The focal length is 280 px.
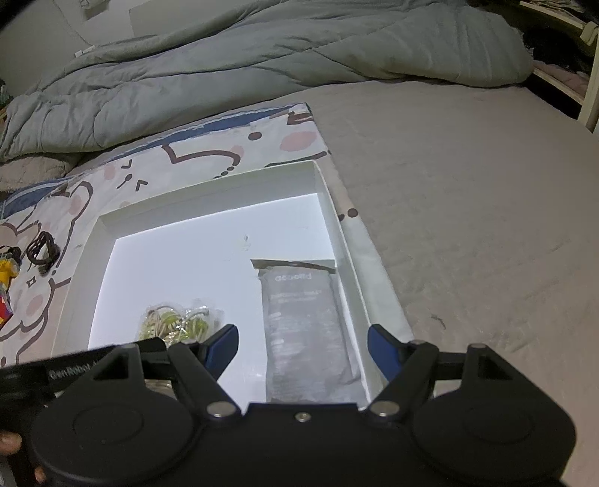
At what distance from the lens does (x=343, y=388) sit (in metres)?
0.199

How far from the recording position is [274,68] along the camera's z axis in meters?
0.556

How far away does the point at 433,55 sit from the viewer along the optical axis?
21.59 inches

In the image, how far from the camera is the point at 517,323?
0.228 meters

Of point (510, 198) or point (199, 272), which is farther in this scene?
point (510, 198)

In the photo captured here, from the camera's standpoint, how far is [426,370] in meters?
0.072

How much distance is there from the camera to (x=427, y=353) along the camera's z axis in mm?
83

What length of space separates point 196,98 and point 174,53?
0.234 m

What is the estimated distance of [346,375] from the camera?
0.203 meters

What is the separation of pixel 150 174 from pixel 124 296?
0.799 feet

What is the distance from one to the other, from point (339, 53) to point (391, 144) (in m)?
0.343

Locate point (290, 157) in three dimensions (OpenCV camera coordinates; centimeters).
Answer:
(-2.4, -15.8, 40.5)

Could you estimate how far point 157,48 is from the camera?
0.618 metres

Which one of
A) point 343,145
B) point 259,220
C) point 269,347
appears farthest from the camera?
point 343,145

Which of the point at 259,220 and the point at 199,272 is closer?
the point at 199,272

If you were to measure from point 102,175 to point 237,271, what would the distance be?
1.327 feet

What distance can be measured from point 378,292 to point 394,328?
0.039 m

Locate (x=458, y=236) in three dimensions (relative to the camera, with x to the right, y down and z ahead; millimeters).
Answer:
(187, -30, 305)

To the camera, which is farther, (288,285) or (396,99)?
(396,99)

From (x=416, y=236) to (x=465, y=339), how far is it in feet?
0.442

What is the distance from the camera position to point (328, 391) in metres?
0.195

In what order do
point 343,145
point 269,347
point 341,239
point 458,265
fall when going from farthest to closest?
point 343,145 > point 458,265 > point 341,239 > point 269,347

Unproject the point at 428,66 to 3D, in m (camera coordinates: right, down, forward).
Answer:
(0.330, -0.522, 0.563)
